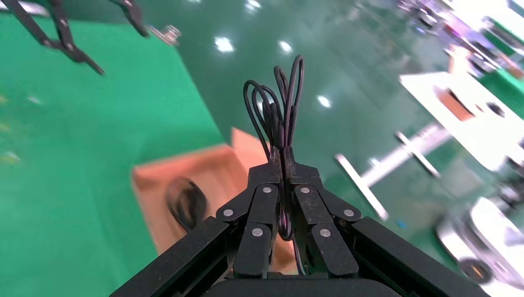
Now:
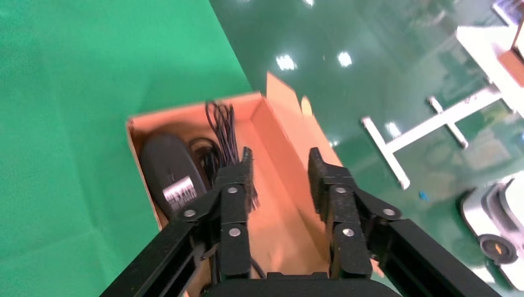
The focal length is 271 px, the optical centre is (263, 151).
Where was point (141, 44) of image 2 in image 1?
[139, 109]
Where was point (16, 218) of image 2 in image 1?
[53, 239]
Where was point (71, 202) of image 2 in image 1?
[90, 227]
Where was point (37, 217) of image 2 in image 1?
[67, 238]
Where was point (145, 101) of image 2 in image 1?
[143, 152]
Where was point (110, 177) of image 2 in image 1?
[118, 209]
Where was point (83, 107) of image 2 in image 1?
[98, 159]
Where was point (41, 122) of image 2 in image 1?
[69, 171]
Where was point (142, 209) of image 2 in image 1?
[141, 232]
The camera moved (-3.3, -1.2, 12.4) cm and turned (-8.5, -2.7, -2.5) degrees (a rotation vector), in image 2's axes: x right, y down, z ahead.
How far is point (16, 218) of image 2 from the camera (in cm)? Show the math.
Same point in image 1: (53, 239)
Lens distortion: small
Without the rotation = (53, 239) rotated by (8.5, 2.7, 2.5) degrees = (77, 186)
Disparity in x = 77 − 16 = 61 px
Pixels from centre = 77 − 263 = -186 px
Depth = (focal length × move right − pixels from centre × move ahead) ÷ disparity = (271 × (-3.3) − (-186) × 12.4) ÷ 61 = (-894.3 − (-2306.4)) ÷ 61 = 1412.1 ÷ 61 = 23.1 cm
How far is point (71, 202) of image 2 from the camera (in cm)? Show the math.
Same point in image 1: (90, 227)
Lens distortion: small
Without the rotation = (90, 227) rotated by (8.5, 2.7, 2.5) degrees = (110, 177)
Disparity in x = 110 − 71 = 39 px
Pixels from centre = 110 − 263 = -153 px
Depth = (focal length × move right − pixels from centre × move ahead) ÷ disparity = (271 × (-3.3) − (-153) × 12.4) ÷ 39 = (-894.3 − (-1897.2)) ÷ 39 = 1002.9 ÷ 39 = 25.7 cm
